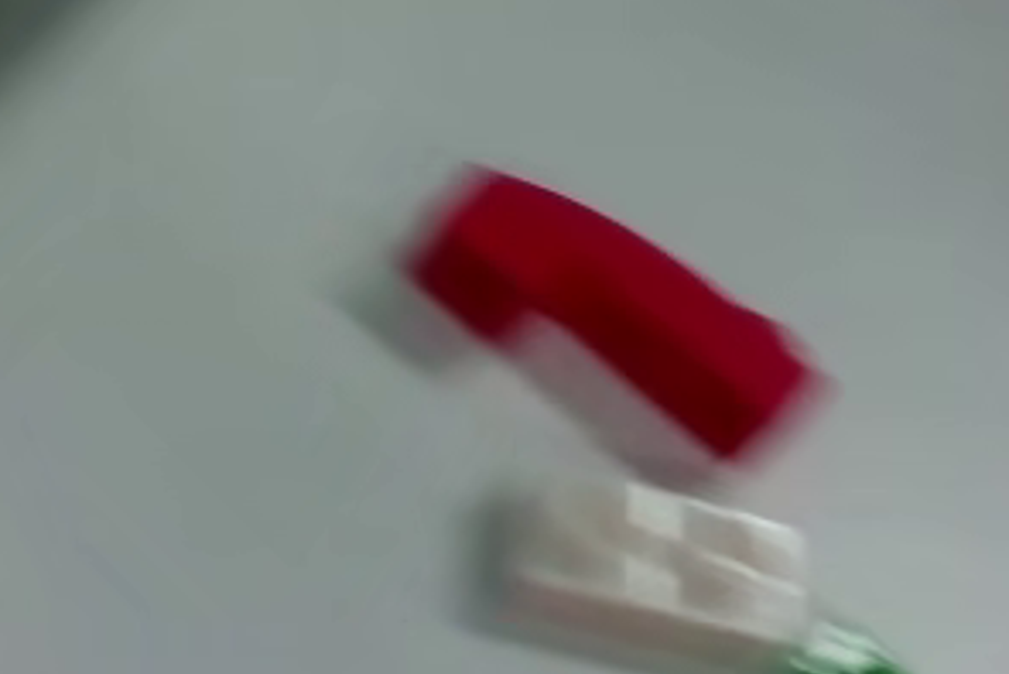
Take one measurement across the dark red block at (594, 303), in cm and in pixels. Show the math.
True size ≈ 4.7 cm
Endpoints: (438, 225), (792, 402)
Apparent size = √((792 - 438)² + (402 - 225)²) = 396 px
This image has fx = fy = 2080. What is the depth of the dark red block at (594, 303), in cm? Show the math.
Distance from the camera = focal length × true size / apparent size = 2080 × 4.7 / 396 = 24.7 cm
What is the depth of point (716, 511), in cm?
24.3
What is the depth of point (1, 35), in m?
0.237
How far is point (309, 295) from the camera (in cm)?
25.7
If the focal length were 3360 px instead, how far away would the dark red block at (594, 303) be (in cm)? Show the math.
Distance from the camera = focal length × true size / apparent size = 3360 × 4.7 / 396 = 39.9 cm
